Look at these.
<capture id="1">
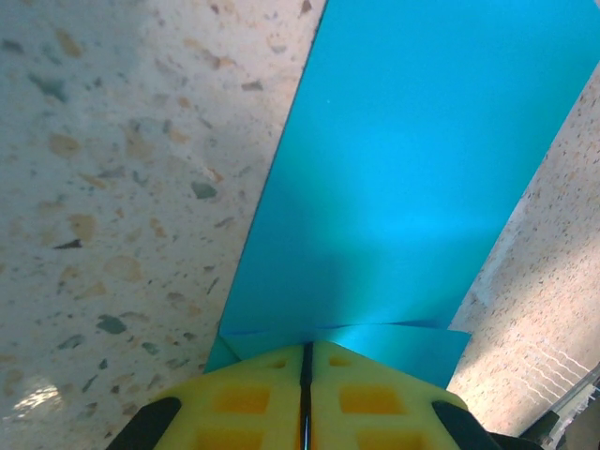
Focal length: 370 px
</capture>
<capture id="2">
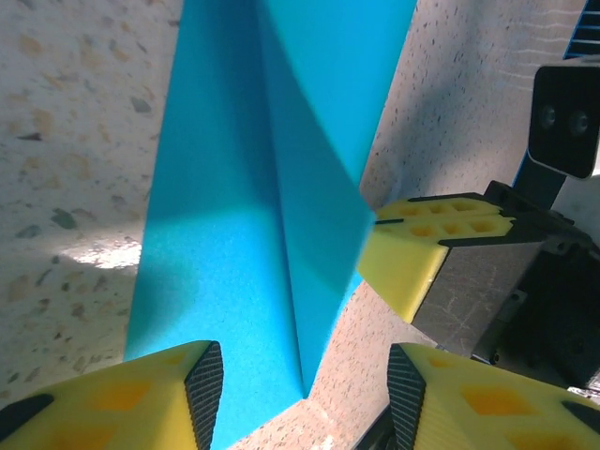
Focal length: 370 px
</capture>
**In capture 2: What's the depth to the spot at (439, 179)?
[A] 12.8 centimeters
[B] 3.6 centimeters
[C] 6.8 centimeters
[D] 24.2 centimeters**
D

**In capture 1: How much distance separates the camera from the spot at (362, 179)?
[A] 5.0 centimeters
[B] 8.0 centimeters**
B

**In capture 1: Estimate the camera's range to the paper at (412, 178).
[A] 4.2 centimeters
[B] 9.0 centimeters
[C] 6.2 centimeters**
B

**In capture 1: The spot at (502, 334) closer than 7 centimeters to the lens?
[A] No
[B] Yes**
A

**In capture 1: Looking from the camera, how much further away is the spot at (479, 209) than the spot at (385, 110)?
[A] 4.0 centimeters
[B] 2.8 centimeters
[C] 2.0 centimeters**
A

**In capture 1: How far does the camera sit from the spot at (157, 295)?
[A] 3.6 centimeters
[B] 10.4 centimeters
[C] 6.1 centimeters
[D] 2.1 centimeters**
C

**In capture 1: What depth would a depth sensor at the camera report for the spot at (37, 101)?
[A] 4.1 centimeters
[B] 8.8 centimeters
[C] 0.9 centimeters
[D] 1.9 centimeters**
A

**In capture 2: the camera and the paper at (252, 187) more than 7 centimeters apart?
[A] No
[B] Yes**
B

